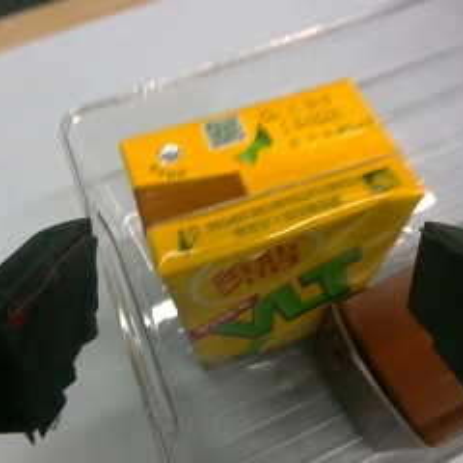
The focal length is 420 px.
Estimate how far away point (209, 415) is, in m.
0.179
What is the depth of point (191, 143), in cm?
10.3
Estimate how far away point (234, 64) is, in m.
0.286
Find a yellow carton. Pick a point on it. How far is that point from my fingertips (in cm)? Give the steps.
Where the fingertips would meet: at (251, 259), depth ≈ 11.4 cm
Yellow carton: at (280, 191), depth ≈ 9.5 cm
Ahead = object depth − fingertip depth = 9.5 − 11.4 = -1.9 cm
Right of the fingertips ≈ 0.5 cm
Down from the fingertips ≈ -1.7 cm
Total distance = √(ahead² + right² + down²) = √((-1.9)² + 0.5² + (-1.7)²) = 2.6 cm
